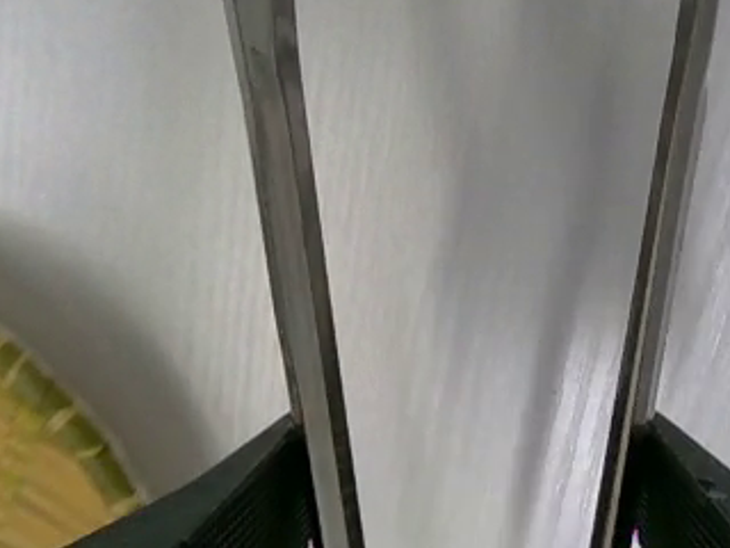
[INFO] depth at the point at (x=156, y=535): 9.5 centimetres
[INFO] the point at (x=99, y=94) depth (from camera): 19.6 centimetres
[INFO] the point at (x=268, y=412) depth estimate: 20.9 centimetres
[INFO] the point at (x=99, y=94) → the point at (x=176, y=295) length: 4.5 centimetres
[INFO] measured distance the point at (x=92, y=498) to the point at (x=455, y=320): 9.0 centimetres
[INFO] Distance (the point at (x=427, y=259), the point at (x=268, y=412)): 5.3 centimetres
